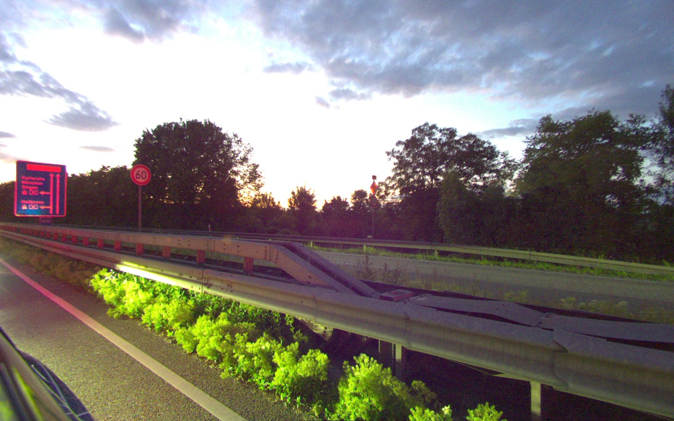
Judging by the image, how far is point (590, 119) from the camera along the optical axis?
13.2 meters

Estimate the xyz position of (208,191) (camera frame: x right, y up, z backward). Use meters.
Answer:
(-11.74, 1.67, -33.25)

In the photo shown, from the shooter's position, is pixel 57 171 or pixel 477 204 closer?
pixel 477 204

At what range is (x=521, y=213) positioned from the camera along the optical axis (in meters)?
17.1

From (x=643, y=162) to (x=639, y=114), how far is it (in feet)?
6.21

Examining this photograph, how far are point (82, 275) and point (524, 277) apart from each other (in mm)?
11267

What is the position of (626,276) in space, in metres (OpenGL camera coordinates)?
(9.13, -2.04, -10.86)

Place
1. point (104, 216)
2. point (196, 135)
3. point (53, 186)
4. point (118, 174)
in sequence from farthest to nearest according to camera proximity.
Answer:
point (104, 216)
point (118, 174)
point (196, 135)
point (53, 186)

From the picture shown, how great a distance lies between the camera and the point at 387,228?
33.1 meters

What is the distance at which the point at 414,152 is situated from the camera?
109 ft

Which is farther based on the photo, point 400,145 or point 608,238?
point 400,145

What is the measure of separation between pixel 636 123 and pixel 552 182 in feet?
11.5

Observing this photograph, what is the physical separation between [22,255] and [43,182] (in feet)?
43.9

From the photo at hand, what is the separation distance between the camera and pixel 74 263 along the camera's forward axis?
357 inches

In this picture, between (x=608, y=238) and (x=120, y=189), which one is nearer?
(x=608, y=238)

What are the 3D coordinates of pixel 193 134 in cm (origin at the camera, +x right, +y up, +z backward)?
(-1353, 713, -3426)

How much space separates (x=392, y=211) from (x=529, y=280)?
80.5 ft

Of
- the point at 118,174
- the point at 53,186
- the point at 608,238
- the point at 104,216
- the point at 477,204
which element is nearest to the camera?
the point at 608,238

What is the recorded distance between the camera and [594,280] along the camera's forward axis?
10218mm

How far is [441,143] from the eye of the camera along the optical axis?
1303 inches

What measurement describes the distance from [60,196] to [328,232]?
74.6ft

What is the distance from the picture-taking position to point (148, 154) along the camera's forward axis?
37.7 m

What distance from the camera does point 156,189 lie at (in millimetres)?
37034
